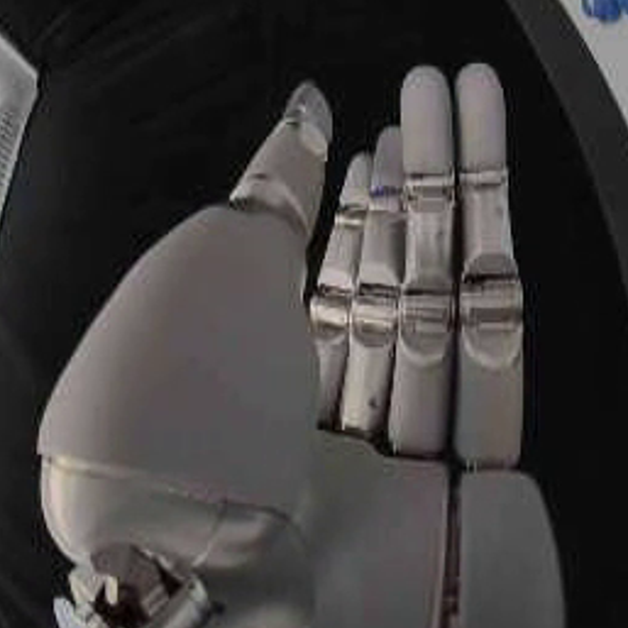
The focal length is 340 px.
<question>Along the viewing direction, how far away is the point at (489, 6)?</question>
<answer>Roughly 57.4 centimeters from the viewpoint.</answer>
<question>Say whether the point at (8, 223) is located less than 200 centimeters from the camera that shot this. Answer yes or no.</question>
<answer>Yes</answer>
<question>How far back from the lens is the point at (79, 1)?</question>
<answer>Looks like 93.2 centimeters.</answer>
<question>How much larger is the depth of the point at (25, 299) than that of the point at (533, 299)?</question>
<answer>Around 39.2 centimeters deeper.</answer>
